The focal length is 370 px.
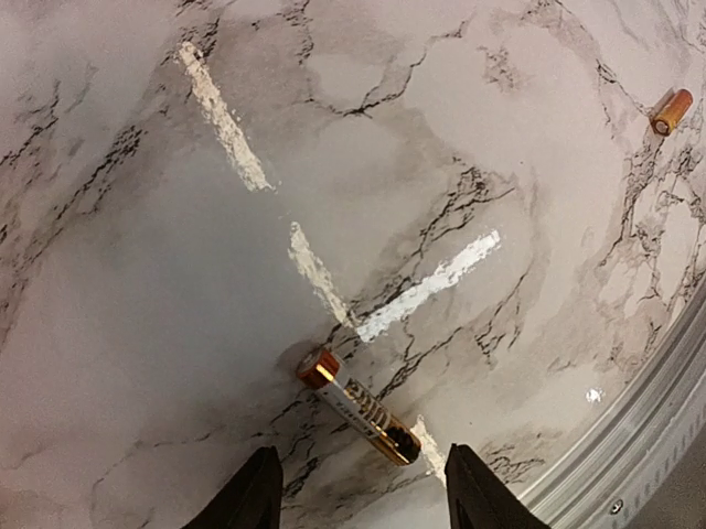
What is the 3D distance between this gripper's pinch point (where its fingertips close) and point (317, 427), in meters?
0.017

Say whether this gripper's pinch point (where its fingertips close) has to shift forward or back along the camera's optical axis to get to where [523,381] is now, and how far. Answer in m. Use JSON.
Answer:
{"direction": "forward", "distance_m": 0.023}

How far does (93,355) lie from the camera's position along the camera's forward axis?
0.079 metres

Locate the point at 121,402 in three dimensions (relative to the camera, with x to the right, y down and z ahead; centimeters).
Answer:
(-6.4, 3.5, 8.2)

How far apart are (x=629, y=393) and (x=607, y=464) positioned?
3.9cm

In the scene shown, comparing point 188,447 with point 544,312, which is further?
point 544,312

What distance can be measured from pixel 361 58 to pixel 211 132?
44 mm

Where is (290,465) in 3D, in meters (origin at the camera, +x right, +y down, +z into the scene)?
(-0.020, 0.056, 0.096)

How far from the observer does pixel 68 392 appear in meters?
0.077

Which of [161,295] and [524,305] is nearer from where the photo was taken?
[161,295]

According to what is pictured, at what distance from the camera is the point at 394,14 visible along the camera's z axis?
9.0 centimetres

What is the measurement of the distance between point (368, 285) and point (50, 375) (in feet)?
0.306

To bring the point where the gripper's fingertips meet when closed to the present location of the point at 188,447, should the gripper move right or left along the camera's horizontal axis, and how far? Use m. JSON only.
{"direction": "left", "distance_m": 0.049}

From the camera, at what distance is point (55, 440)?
7.6 centimetres

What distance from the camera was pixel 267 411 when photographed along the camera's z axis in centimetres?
9.3

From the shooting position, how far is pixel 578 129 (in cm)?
11.2

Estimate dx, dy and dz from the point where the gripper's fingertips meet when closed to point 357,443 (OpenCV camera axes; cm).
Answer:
(-0.2, -0.3, 0.8)

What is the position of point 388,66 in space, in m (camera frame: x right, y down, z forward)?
(0.008, -0.057, 0.092)

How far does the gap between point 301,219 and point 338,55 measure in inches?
1.80

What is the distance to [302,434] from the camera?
9.6 cm

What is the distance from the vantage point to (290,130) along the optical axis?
87mm

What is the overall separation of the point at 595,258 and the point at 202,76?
0.141 metres

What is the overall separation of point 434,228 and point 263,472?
0.077 m

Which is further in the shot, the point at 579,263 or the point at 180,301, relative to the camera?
the point at 579,263

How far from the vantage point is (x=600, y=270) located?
0.122 meters
